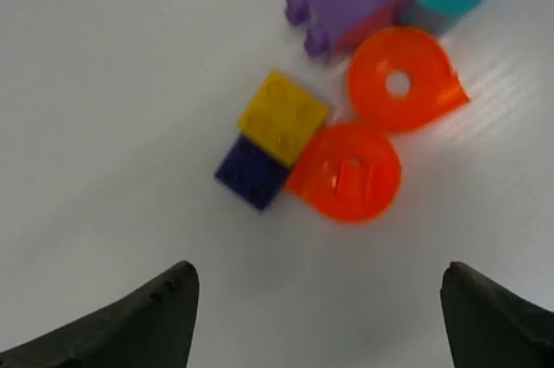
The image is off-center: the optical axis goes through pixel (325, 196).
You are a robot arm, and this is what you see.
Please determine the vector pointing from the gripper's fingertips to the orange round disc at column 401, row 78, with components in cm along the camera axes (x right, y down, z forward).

(3.8, -7.8, 8.3)

